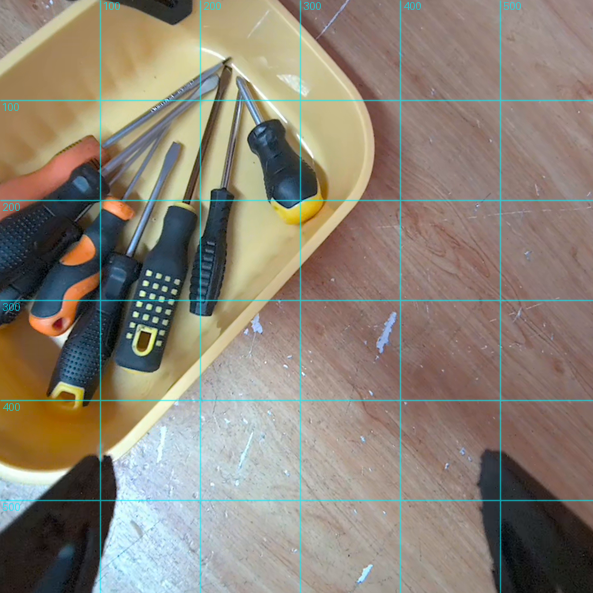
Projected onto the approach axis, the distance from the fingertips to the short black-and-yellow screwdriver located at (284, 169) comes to 187 mm.
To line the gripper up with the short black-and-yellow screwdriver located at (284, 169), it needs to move 9 mm left.
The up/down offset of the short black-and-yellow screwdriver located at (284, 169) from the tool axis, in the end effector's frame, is 20 mm up.
